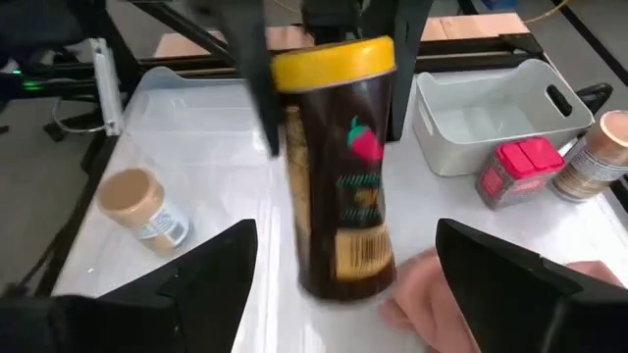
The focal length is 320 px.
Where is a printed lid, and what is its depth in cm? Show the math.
Position in the image: (531, 158)
Endpoints: (502, 163), (557, 152)
Apparent span = sqrt((557 - 502)^2 + (163 - 152)^2) = 56 px
Real span ≈ 6.8 cm
Depth = focal length * real span / apparent span = 320 * 6.8 / 56 = 38.9 cm
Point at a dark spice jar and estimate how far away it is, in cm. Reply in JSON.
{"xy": [335, 78], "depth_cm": 10.6}
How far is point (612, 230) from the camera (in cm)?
39.4
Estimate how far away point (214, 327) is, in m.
0.074
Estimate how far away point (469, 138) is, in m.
0.488
